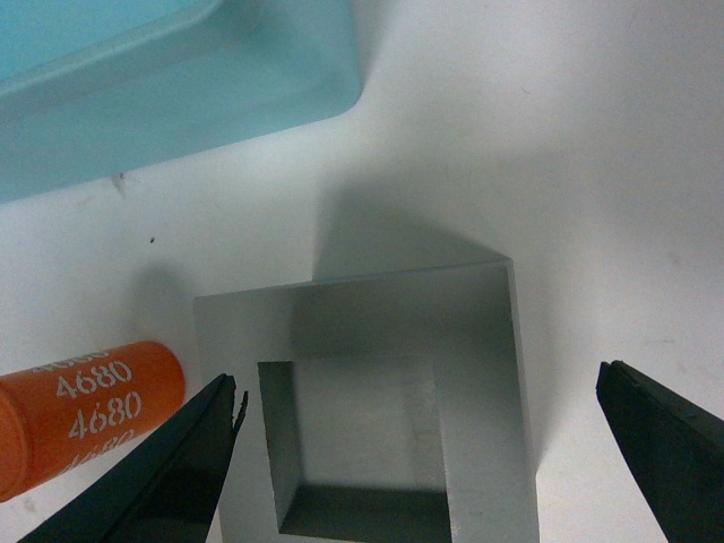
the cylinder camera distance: 0.181 meters.
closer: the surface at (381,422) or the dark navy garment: No dark navy garment in view.
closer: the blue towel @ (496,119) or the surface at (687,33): No blue towel in view.
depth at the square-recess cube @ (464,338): 0.109 meters.
